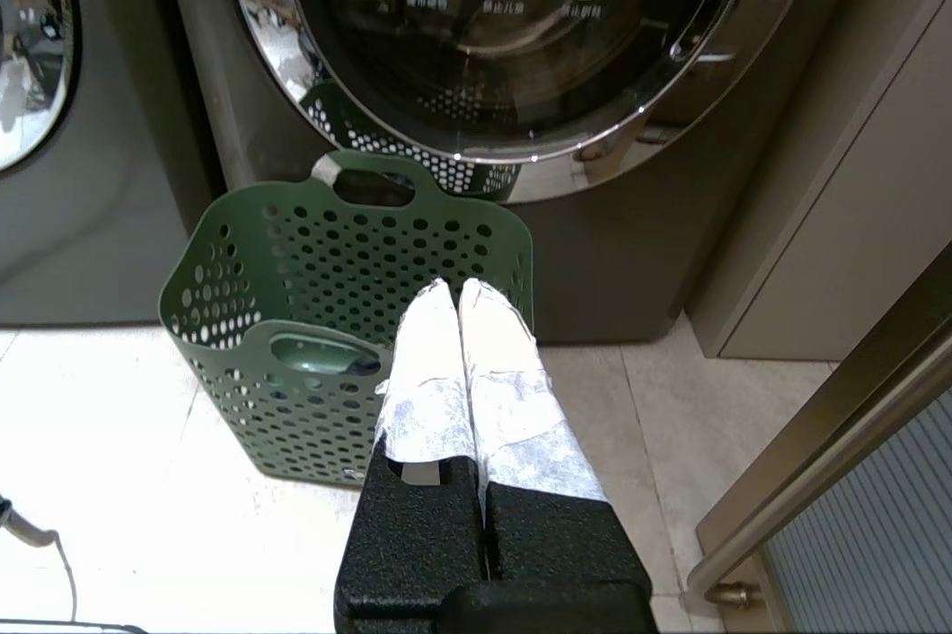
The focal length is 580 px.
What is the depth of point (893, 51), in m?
0.569
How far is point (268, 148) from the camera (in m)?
0.686
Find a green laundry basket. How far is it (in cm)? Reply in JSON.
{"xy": [304, 268], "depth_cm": 78.8}
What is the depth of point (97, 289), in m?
0.880
